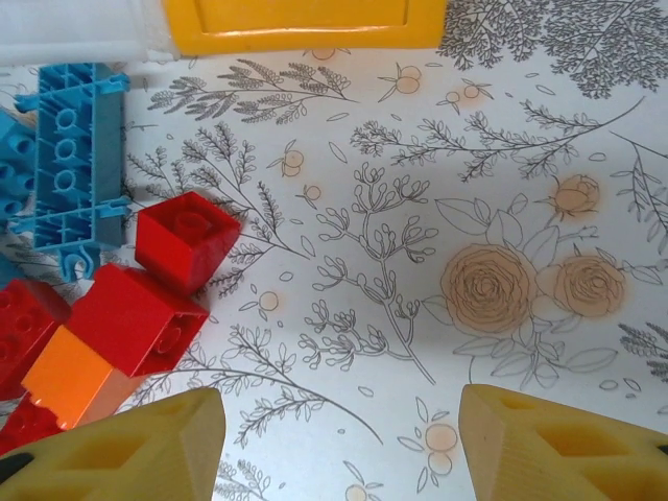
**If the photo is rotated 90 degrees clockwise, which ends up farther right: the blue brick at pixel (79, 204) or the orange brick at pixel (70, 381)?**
the blue brick

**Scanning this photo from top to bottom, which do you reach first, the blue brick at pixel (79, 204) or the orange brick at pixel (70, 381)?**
the blue brick

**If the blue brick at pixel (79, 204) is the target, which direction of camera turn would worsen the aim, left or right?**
right

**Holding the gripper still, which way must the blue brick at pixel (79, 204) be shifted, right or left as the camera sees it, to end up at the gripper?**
right

